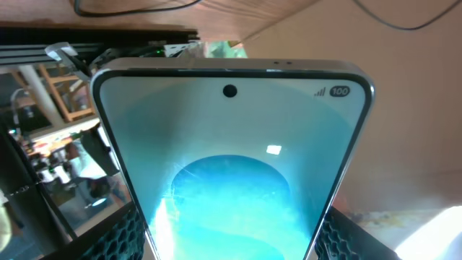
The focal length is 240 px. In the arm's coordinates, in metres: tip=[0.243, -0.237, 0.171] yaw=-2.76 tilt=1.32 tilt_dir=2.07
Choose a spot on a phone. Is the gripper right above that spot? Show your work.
Phone: pixel (233, 130)
Where the gripper would land: (229, 213)
Offset right in the image ≈ 0.017 m
Offset up in the image ≈ 0.022 m
Image right, in the arm's axes = (cos(yaw), sin(yaw)) = (cos(-2.76), sin(-2.76)) = (-0.928, -0.372)
Image up, in the arm's axes = (-sin(yaw), cos(yaw)) = (0.372, -0.928)
Move = offset right × image right + offset up × image up = 0.017 × (-0.928, -0.372) + 0.022 × (0.372, -0.928) = (-0.008, -0.027) m
New position = tip + move = (0.243, -0.237) + (-0.008, -0.027) = (0.235, -0.264) m
Length of the move = √((-0.008)² + (-0.027)²) = 0.028 m
Lined up (within 0.02 m)? 0.028 ≥ 0.02, so no
